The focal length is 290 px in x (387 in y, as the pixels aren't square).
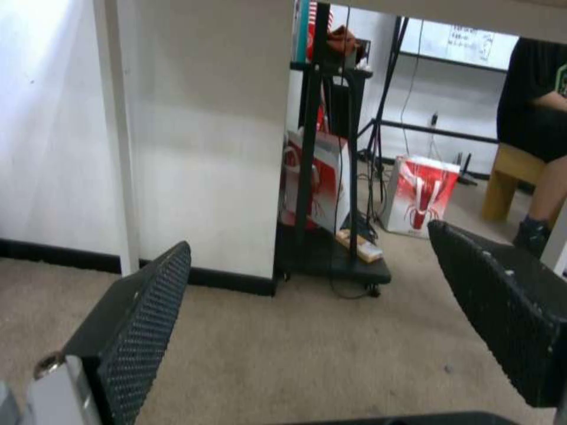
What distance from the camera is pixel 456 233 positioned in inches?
4.06

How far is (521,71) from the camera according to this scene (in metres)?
1.643

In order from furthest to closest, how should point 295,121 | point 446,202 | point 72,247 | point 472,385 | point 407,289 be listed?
point 446,202
point 295,121
point 407,289
point 72,247
point 472,385

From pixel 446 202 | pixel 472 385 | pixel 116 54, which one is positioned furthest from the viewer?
pixel 446 202

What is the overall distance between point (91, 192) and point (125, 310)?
987 millimetres

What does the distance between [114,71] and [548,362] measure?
845mm

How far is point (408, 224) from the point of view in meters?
1.529

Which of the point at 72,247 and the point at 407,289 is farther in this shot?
the point at 407,289

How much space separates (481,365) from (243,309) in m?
0.728

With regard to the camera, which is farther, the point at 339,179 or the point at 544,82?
the point at 544,82

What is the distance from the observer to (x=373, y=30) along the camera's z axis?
2.552 meters

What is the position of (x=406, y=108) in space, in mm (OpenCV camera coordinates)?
(1181, -823, 2824)

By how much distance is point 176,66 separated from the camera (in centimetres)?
77.1

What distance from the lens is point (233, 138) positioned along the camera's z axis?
83.0 centimetres

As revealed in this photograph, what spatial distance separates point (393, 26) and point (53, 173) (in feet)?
8.625

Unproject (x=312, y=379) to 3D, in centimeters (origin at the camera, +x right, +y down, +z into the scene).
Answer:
(6.8, 30.4, 73.2)

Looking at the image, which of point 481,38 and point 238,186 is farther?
point 481,38

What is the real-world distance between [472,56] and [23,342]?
3.095 metres

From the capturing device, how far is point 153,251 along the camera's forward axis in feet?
3.051

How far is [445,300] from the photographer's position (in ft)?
3.629

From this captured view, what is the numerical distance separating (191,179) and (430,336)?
84.1 cm

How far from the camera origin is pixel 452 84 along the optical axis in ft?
9.024

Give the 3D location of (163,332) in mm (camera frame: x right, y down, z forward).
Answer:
(-39, 27, 92)
